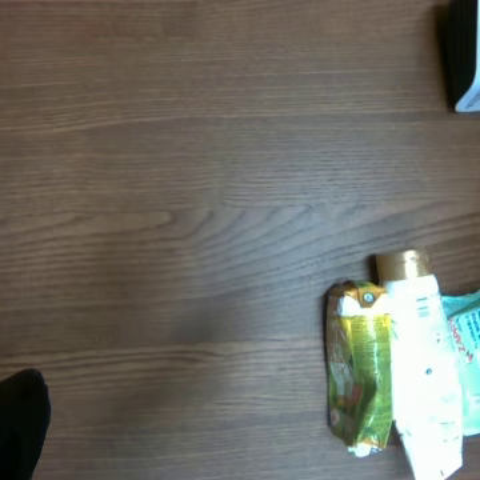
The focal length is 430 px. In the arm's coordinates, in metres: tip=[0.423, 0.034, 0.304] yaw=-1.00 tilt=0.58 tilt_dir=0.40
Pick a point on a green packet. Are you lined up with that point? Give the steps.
Green packet: pixel (356, 312)
Where the gripper would land: (229, 314)
Offset right in the picture ~ 0.104 m
Offset up in the picture ~ 0.005 m
Picture right, in the arm's axes = (cos(yaw), sin(yaw)) = (cos(-1.00), sin(-1.00)) = (0.540, -0.841)
Picture up, in the arm's axes = (-sin(yaw), cos(yaw)) = (0.841, 0.540)
Move = offset right * picture right + offset up * picture up = 0.104 * (0.540, -0.841) + 0.005 * (0.841, 0.540) = (0.060, -0.085) m
Target = tip + move = (0.423, 0.034) + (0.060, -0.085) = (0.483, -0.051) m
Distance to move = sqrt(0.060**2 + (-0.085)**2) = 0.104 m
Lined up (within 0.02 m)? 0.104 >= 0.02, so no
